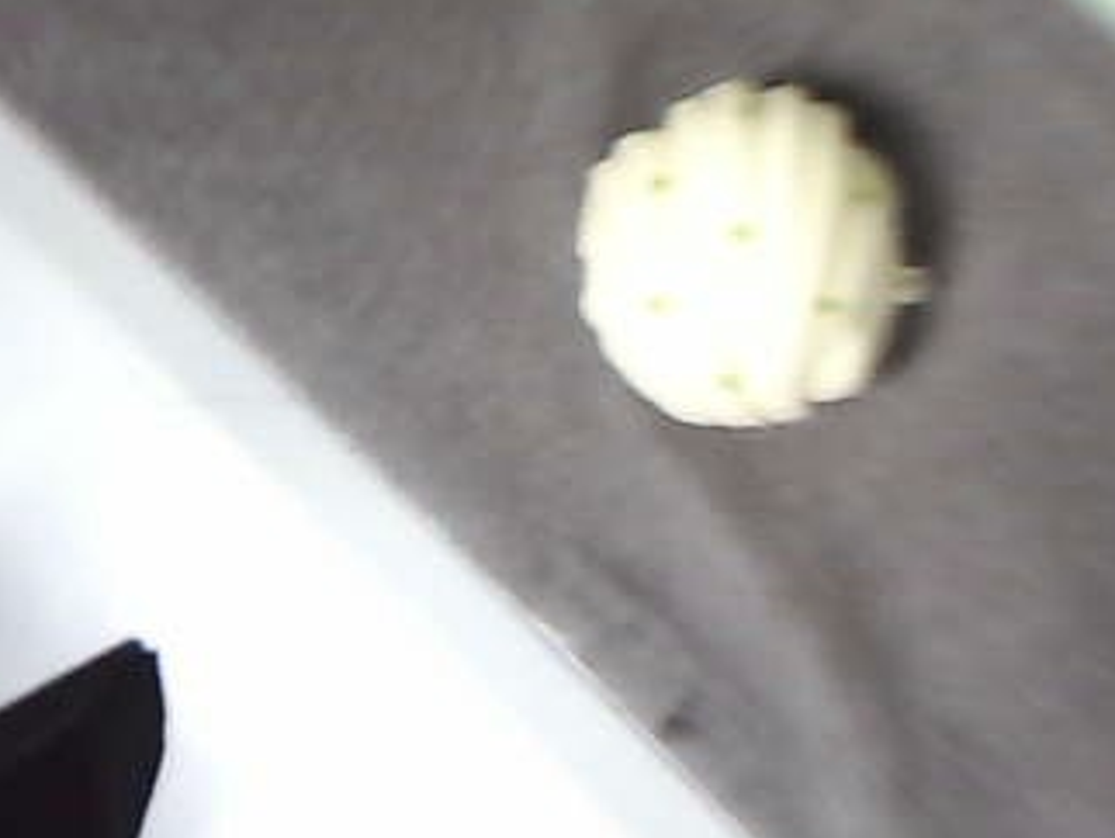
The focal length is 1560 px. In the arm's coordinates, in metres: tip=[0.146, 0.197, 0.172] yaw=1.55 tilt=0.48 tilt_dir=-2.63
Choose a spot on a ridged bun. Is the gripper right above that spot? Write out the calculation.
Ridged bun: pixel (746, 254)
Going straight down, the gripper lands at: (956, 522)
Error right in the picture: about -0.030 m
Error up in the picture: about 0.044 m
Picture right, in the arm's axes = (cos(yaw), sin(yaw)) = (cos(1.55), sin(1.55)) = (0.021, 1.000)
Picture up, in the arm's axes = (-sin(yaw), cos(yaw)) = (-1.000, 0.021)
Move = error right * picture right + error up * picture up = -0.030 * (0.021, 1.000) + 0.044 * (-1.000, 0.021) = (-0.045, -0.029) m
Target = tip + move = (0.146, 0.197) + (-0.045, -0.029) = (0.101, 0.168) m
Length of the move = sqrt((-0.045)^2 + (-0.029)^2) = 0.054 m
Lined up (within 0.02 m)? 0.054 >= 0.02, so no
